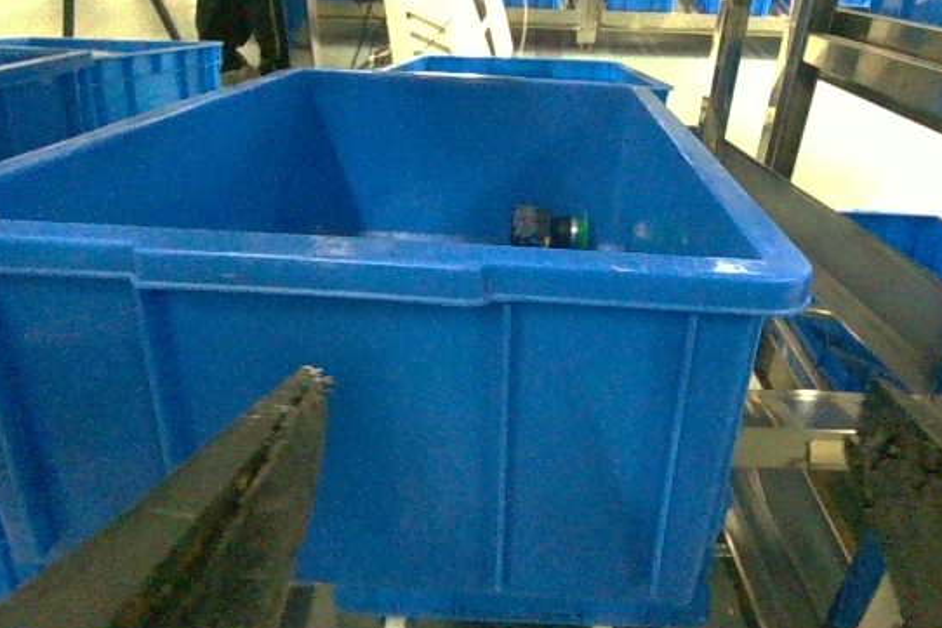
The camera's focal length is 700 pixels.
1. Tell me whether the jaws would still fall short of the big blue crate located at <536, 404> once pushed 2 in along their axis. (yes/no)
yes
